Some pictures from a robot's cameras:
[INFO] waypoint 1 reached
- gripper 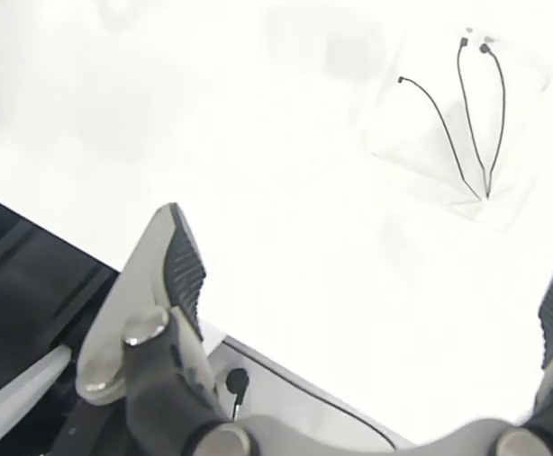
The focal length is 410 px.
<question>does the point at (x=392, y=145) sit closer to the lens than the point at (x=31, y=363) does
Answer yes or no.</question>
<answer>yes</answer>
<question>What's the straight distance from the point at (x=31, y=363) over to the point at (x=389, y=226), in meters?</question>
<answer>0.689</answer>
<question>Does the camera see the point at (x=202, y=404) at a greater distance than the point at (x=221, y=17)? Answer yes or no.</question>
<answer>no</answer>
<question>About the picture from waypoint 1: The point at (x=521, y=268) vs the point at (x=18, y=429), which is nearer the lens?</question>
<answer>point at (x=521, y=268)</answer>
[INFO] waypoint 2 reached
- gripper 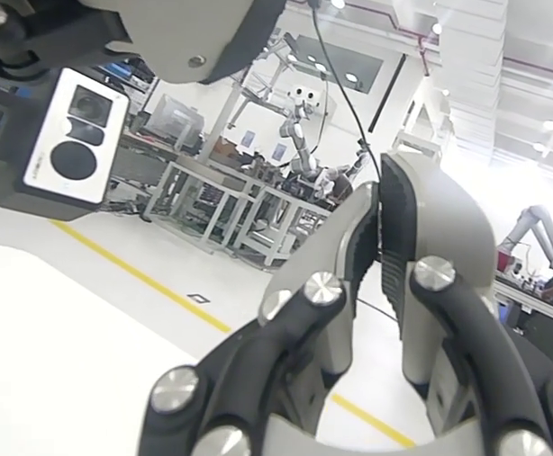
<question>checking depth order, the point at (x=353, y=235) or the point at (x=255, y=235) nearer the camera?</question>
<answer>point at (x=353, y=235)</answer>
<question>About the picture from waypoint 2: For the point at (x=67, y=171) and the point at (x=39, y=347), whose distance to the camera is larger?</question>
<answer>point at (x=39, y=347)</answer>
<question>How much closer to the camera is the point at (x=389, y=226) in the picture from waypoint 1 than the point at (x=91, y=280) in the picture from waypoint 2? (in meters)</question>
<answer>2.366</answer>
